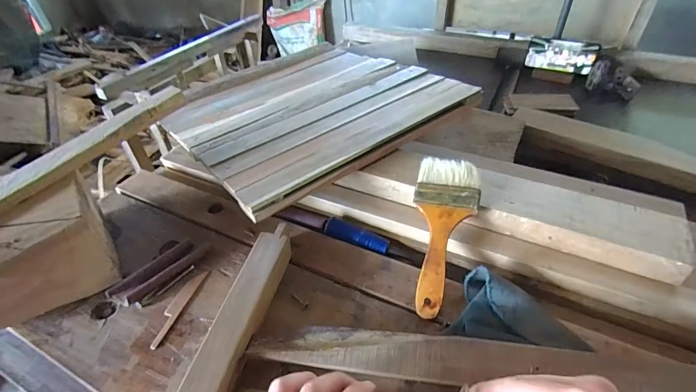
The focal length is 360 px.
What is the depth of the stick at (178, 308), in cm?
40.2
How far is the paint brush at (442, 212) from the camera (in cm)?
41.0
